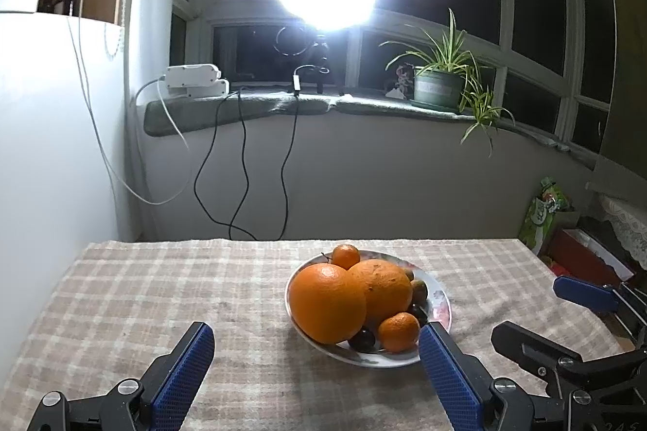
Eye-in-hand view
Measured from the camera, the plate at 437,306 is 306 mm away.
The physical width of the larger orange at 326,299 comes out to 71 mm.
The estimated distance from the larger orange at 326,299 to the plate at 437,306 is 147 mm.
